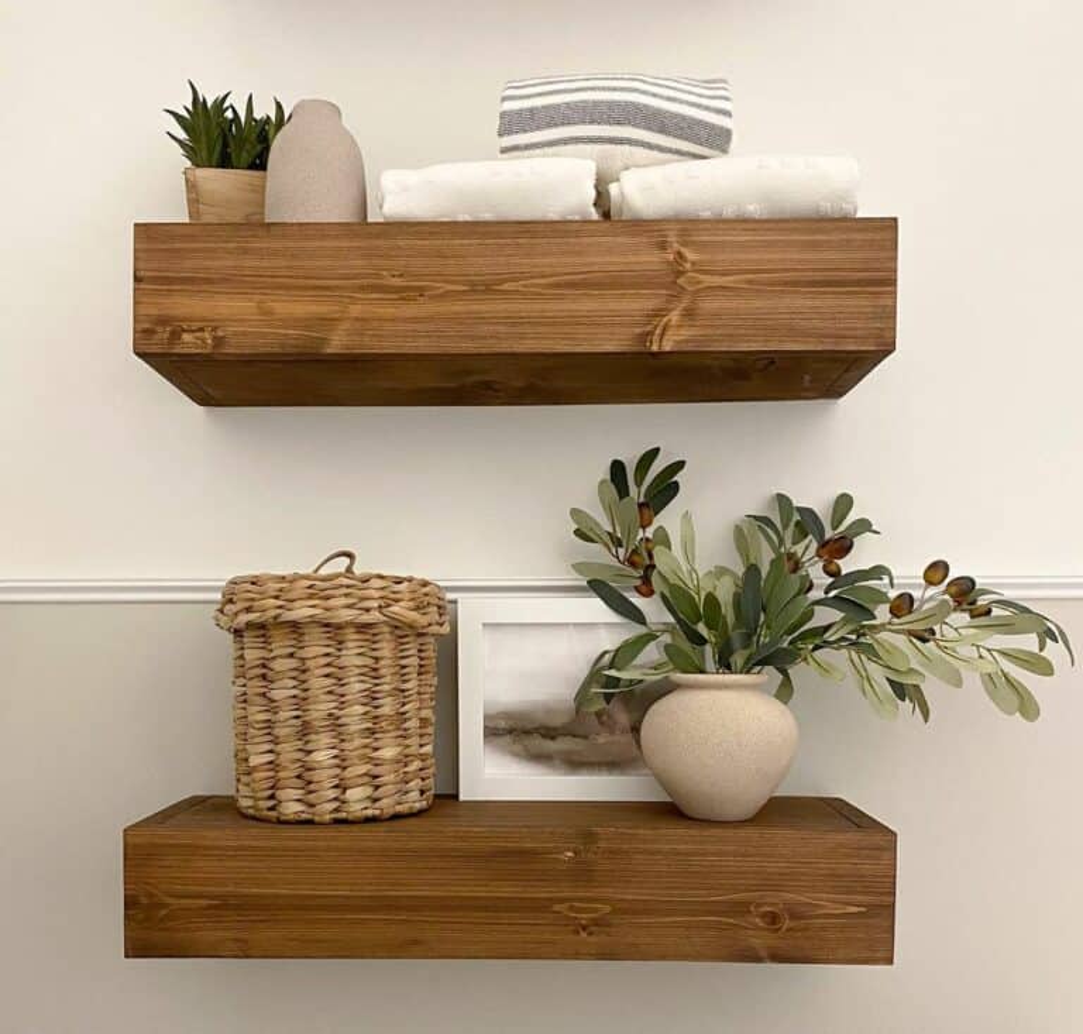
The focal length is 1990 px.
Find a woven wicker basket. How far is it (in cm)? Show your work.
Position in the image: (333, 691)
Edges: (333, 553), (333, 818)
Apparent size = 818 - 553 = 265 px
Real size: about 22.3 cm
Distance from the camera = focal length * real size / apparent size = 1990 * 22.3 / 265 = 167.5 cm
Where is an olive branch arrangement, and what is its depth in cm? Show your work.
Position in the image: (791, 604)
Edges: (576, 566), (1071, 659)
Apparent size = sqrt((1071 - 576)^2 + (659 - 566)^2) = 504 px
Real size: about 44.3 cm
Distance from the camera = focal length * real size / apparent size = 1990 * 44.3 / 504 = 174.9 cm
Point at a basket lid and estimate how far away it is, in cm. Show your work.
Position in the image: (333, 600)
Edges: (223, 597), (446, 600)
Apparent size = sqrt((446 - 223)^2 + (600 - 597)^2) = 223 px
Real size: about 18.7 cm
Distance from the camera = focal length * real size / apparent size = 1990 * 18.7 / 223 = 166.9 cm
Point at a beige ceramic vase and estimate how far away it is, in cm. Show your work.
Position in the image: (719, 745)
Edges: (646, 715), (787, 770)
Apparent size = sqrt((787 - 646)^2 + (770 - 715)^2) = 151 px
Real size: about 12.7 cm
Distance from the camera = focal length * real size / apparent size = 1990 * 12.7 / 151 = 167.4 cm
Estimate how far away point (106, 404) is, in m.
1.886
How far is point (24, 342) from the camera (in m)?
1.890
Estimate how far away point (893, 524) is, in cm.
185.8
